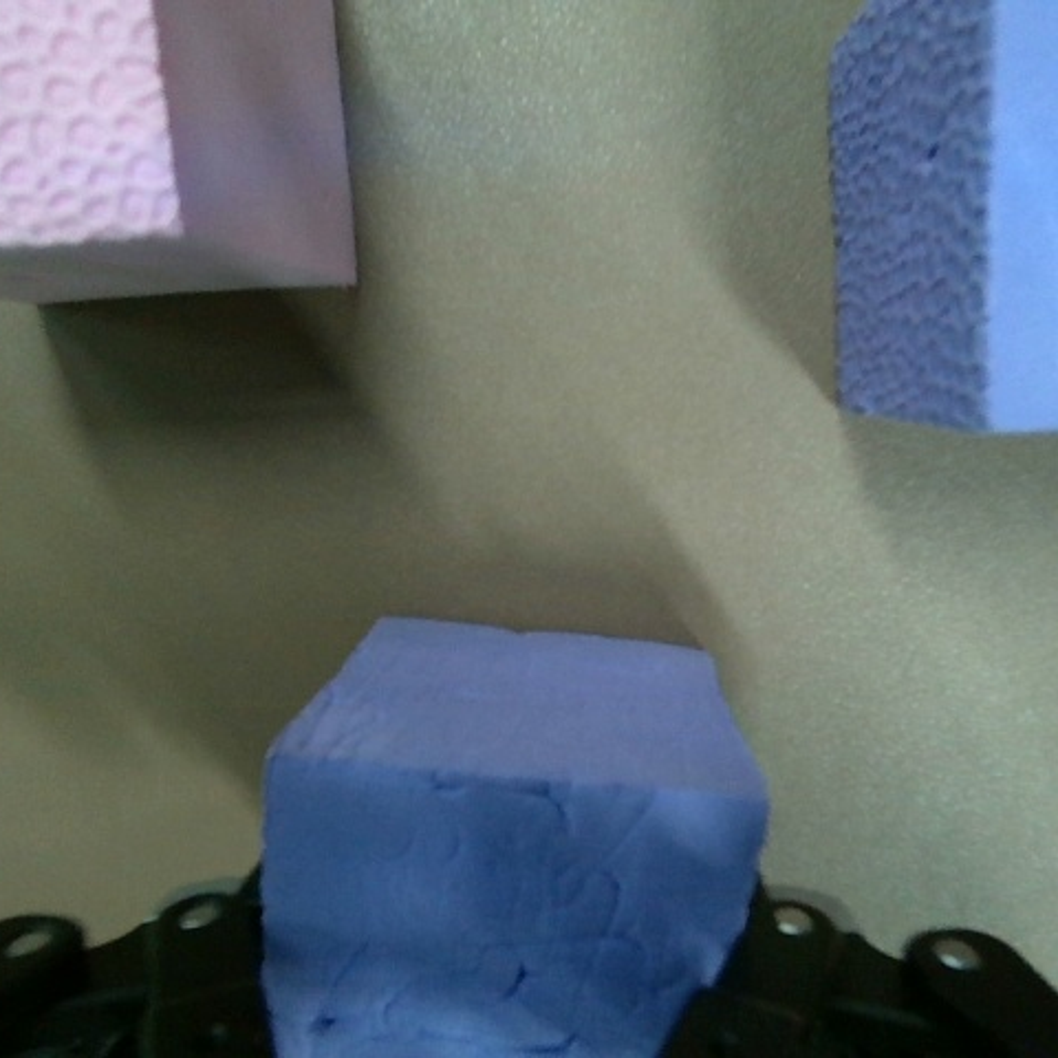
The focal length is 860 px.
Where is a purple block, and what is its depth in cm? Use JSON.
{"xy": [519, 821], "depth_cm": 10.2}
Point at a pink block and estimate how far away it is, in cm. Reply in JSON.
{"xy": [65, 148], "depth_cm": 8.6}
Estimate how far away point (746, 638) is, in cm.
16.0
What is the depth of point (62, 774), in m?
0.170
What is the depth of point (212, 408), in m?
0.155
